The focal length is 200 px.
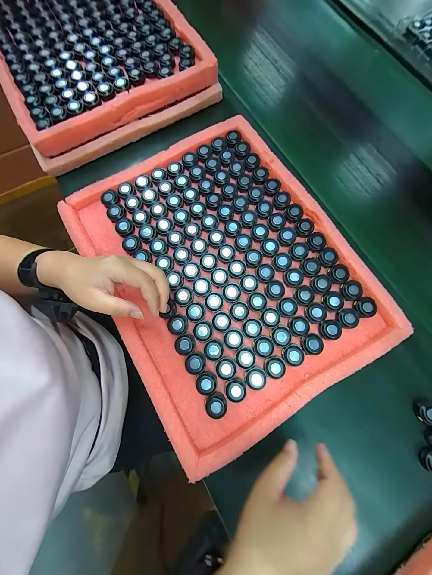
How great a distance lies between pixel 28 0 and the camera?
0.438 m

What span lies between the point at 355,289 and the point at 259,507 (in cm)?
28.9

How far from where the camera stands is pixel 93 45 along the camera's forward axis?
0.390 metres

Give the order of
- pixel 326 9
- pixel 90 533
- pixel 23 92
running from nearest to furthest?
pixel 23 92
pixel 326 9
pixel 90 533

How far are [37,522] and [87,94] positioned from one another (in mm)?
589

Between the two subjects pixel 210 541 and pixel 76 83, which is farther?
pixel 76 83

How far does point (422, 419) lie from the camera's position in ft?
0.925

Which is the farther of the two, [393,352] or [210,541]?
[393,352]

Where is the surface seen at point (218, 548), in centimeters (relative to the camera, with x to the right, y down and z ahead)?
(0.2, 27.9, 21.1)

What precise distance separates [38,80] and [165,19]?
280 mm

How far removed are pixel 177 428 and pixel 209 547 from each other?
114mm

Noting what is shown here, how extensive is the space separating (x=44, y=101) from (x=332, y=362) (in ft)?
2.178

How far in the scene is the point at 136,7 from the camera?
0.417m

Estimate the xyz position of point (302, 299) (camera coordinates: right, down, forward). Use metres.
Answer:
(0.130, 0.018, 0.299)

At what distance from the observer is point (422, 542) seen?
25.6cm

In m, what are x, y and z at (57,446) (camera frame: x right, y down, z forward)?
(-0.164, 0.165, 0.206)

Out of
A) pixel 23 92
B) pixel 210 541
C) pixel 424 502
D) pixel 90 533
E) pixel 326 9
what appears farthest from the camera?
pixel 90 533

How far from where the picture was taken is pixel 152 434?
16.51 inches

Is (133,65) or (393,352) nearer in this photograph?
(393,352)

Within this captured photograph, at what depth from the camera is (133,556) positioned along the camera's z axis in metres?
0.787

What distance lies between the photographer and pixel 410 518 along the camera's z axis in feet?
0.862

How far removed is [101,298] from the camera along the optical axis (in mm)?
217

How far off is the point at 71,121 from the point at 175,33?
11.04 inches
